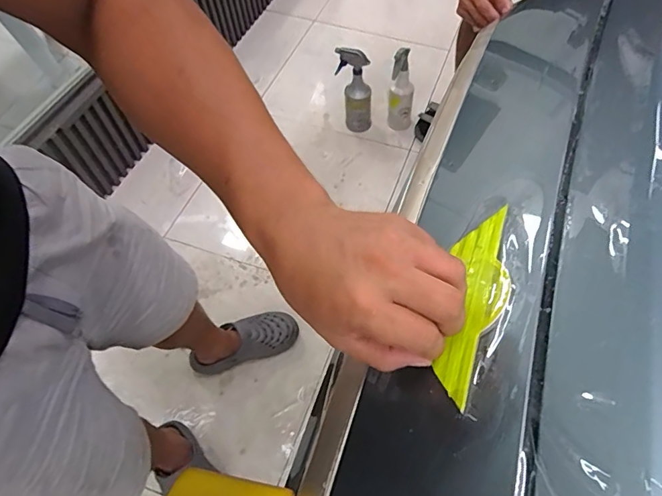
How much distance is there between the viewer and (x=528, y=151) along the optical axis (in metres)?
1.49

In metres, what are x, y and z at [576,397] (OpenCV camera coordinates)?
(0.130, 0.079, 0.236)

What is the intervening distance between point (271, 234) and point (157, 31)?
0.520 ft

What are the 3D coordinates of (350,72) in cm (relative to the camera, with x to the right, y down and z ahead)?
(6.9, -59.4, 158.3)

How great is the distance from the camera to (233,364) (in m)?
1.18

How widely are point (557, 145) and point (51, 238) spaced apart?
1359mm

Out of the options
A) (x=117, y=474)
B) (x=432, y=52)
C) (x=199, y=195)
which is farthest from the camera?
(x=432, y=52)

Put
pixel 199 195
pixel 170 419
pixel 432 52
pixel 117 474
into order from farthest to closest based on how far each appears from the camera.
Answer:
pixel 432 52 > pixel 199 195 > pixel 170 419 > pixel 117 474

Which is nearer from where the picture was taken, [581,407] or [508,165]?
[581,407]

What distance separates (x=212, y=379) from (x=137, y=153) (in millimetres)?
580

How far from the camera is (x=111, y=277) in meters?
0.63

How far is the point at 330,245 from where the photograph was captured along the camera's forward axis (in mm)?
267

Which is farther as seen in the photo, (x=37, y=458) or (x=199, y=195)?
(x=199, y=195)

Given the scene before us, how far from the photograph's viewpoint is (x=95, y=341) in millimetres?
625

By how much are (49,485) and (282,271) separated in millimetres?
466

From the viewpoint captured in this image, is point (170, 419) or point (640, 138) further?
point (170, 419)

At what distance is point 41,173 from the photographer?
22.77 inches

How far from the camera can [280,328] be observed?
3.945 feet

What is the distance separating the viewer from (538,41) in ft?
4.12

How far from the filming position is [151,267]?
711 millimetres

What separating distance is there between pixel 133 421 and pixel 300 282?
1.817 feet

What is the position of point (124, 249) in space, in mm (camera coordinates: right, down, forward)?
(-279, 1, 666)

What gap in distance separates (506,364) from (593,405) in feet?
0.17
